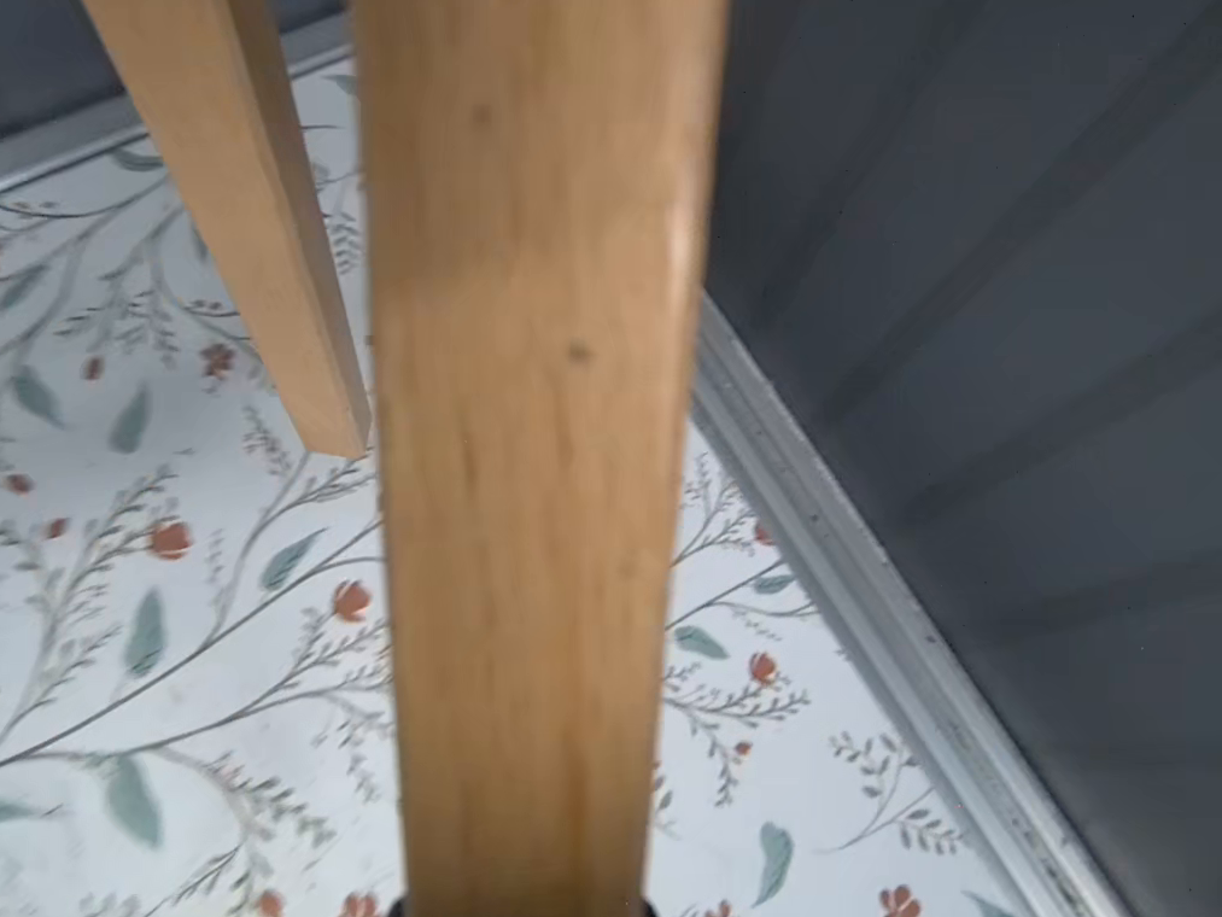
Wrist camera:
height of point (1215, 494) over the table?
121 mm
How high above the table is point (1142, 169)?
163 mm
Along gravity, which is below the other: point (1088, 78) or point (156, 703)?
point (156, 703)
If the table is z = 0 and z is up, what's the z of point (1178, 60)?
185 mm
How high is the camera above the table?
319 mm
